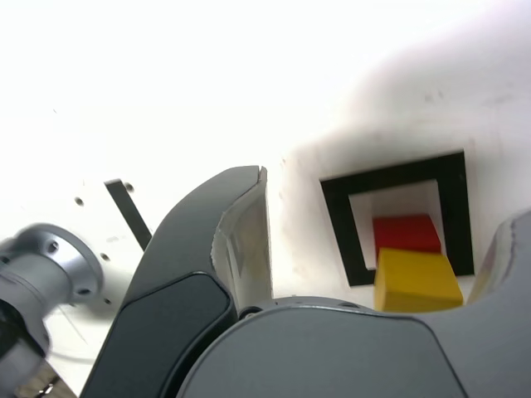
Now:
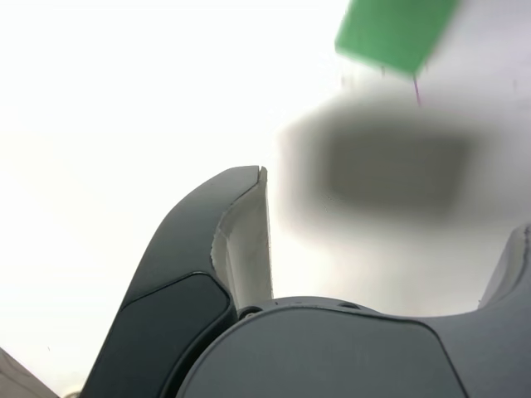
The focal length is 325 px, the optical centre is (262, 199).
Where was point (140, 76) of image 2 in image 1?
out of view
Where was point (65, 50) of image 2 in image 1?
out of view
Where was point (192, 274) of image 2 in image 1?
on the gripper
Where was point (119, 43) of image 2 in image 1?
out of view
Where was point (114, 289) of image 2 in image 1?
[25, 63]
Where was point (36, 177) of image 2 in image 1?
out of view
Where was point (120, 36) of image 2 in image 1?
out of view
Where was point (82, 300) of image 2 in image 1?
out of view
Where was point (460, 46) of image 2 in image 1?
out of view
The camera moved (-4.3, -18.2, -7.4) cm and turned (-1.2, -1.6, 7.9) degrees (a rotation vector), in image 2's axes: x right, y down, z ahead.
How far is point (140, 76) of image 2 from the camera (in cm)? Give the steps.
In image 1: out of view, so can't triangulate
Depth by eye ≈ 21.3 cm
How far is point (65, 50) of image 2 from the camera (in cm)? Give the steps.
In image 1: out of view, so can't triangulate
Depth by eye ≈ 21.4 cm
